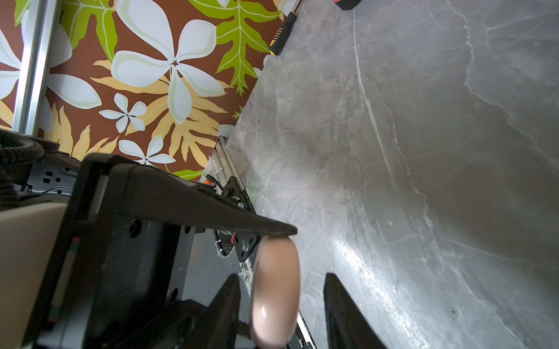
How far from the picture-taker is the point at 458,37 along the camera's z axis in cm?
20.6

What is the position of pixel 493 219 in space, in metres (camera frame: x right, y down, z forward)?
(0.173, 0.034, 0.157)

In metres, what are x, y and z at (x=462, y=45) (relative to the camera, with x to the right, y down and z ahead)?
(0.190, -0.123, 0.201)

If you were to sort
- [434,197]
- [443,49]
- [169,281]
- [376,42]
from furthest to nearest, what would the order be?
[376,42] → [443,49] → [434,197] → [169,281]

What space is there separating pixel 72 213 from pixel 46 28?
20.46 inches

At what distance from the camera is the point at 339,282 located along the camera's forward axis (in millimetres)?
85

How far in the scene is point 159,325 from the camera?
0.105 metres

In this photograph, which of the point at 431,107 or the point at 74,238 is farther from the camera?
the point at 431,107

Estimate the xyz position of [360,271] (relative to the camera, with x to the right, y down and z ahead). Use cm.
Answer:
(9.4, 10.4, 22.4)

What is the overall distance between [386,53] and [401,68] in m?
0.037

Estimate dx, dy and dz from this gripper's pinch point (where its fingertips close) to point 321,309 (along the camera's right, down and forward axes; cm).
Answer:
(5.4, 11.0, 15.4)

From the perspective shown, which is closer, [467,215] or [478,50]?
[467,215]

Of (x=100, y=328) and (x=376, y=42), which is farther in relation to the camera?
(x=376, y=42)

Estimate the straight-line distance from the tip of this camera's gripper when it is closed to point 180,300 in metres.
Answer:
0.084

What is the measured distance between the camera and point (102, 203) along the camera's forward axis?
84mm

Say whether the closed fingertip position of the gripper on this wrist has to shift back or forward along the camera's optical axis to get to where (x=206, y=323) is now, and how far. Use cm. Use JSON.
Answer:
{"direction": "back", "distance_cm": 2.7}

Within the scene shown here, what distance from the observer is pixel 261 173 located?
42.6cm

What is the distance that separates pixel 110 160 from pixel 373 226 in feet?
0.785

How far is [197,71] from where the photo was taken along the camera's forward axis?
21.08 inches

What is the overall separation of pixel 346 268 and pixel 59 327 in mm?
238

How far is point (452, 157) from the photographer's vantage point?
18.6cm

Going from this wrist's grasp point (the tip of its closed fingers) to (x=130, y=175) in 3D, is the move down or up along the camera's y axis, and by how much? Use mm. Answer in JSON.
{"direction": "up", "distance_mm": 50}

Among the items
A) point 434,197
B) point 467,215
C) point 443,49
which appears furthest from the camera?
point 443,49

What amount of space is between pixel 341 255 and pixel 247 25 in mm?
576

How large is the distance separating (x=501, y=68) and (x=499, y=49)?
0.020m

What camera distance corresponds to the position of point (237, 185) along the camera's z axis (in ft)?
1.581

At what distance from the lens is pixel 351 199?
254 mm
